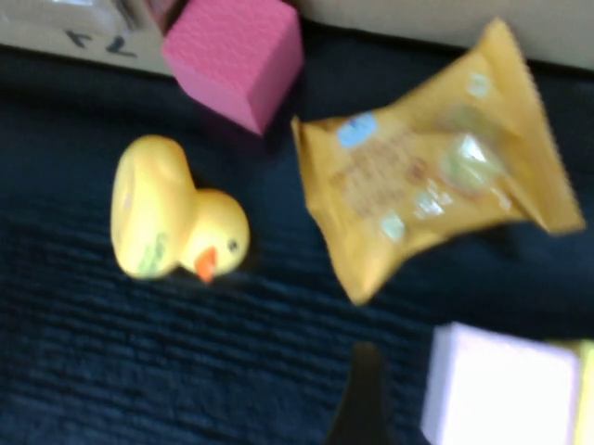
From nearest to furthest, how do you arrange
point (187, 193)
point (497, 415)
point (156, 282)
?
1. point (497, 415)
2. point (187, 193)
3. point (156, 282)

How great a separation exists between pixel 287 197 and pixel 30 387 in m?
0.119

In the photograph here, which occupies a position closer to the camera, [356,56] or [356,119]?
[356,119]

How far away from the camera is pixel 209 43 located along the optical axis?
201mm

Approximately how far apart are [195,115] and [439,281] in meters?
0.118

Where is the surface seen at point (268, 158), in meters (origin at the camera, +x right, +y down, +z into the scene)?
(-0.011, -0.031, 0.226)

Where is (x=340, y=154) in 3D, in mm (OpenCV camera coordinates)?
(16, -30, 205)

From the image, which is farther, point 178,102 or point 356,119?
point 178,102

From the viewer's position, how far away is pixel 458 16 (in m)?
0.207

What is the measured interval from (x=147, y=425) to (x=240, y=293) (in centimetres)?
5.8

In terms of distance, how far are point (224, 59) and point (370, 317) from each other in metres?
0.107

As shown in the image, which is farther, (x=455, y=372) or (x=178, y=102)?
(x=178, y=102)

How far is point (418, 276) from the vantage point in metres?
0.212

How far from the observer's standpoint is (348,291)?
0.206m

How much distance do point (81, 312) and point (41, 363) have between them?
0.023 metres

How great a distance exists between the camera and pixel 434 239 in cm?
20.2

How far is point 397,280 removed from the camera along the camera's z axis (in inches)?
8.36

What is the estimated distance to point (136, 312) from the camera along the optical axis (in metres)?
0.214

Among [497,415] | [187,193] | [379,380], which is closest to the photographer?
[379,380]

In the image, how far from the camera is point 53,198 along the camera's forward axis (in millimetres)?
225

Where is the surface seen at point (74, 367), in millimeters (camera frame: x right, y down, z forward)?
(-82, 49, 211)

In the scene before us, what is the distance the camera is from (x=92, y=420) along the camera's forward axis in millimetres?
206
